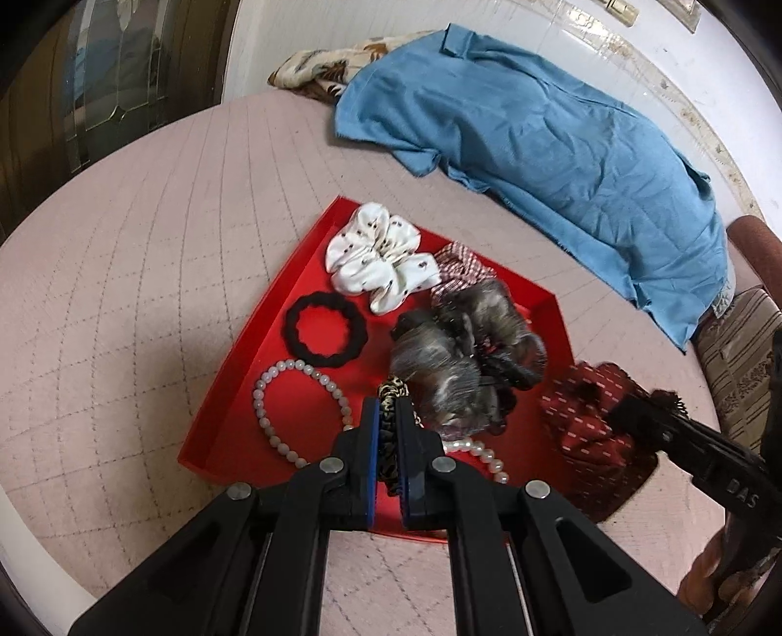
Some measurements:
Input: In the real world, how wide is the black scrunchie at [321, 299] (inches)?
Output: About 2.1 in.
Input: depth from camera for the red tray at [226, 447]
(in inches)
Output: About 5.0 in.
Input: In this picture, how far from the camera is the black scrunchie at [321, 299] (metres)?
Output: About 0.196 m.
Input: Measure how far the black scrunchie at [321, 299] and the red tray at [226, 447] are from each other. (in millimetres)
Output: About 112 mm.
